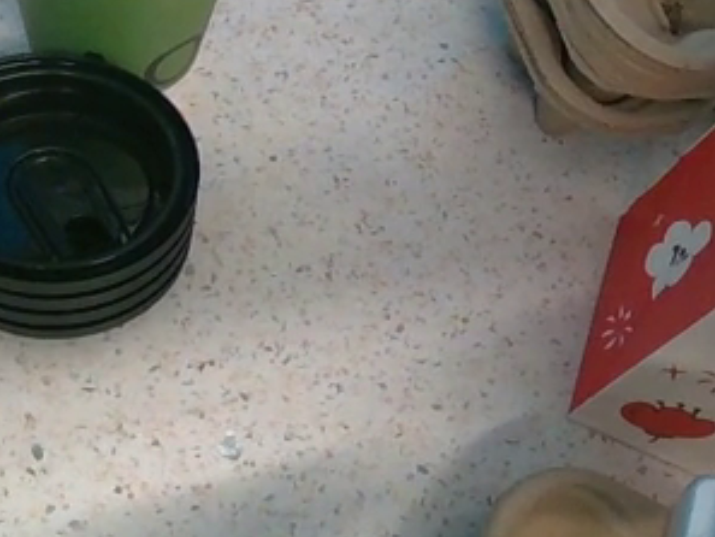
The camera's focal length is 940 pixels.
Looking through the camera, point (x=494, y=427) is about 376 mm away.
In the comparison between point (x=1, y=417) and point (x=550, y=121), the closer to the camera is point (x=1, y=417).
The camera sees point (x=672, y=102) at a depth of 395 mm.
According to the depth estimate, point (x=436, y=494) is 359 mm from the camera.
